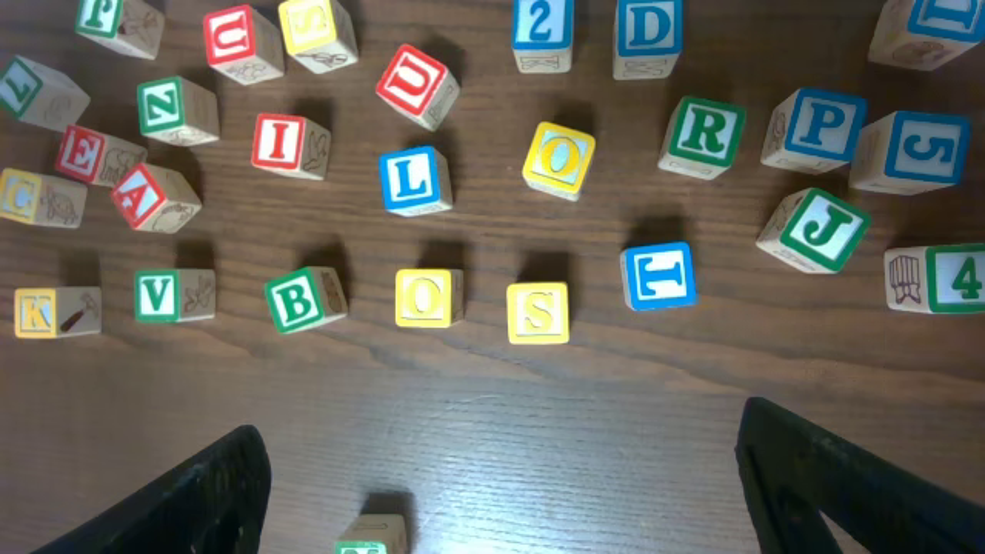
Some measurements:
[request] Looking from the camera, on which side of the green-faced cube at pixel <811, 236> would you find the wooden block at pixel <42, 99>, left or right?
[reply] Left.
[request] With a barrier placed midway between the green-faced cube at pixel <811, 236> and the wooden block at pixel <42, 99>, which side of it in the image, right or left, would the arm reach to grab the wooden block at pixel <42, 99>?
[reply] Left.
